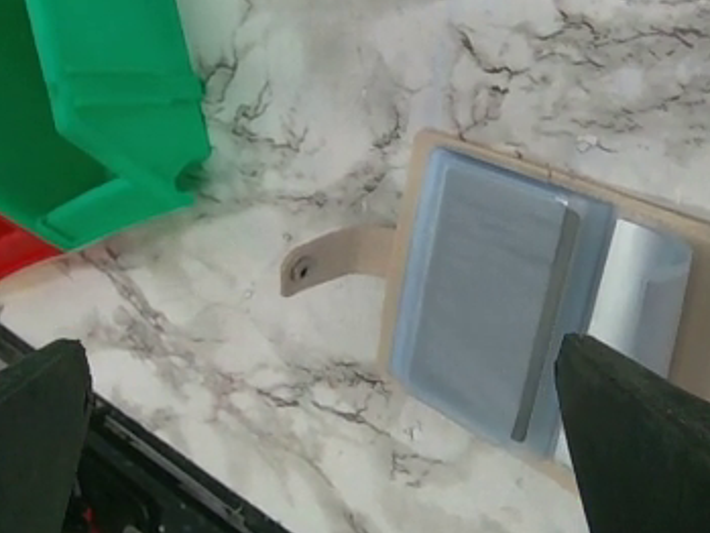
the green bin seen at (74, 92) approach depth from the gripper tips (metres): 0.19
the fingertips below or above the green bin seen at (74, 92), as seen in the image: below
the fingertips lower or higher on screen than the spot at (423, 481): higher
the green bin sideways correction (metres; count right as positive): -0.11
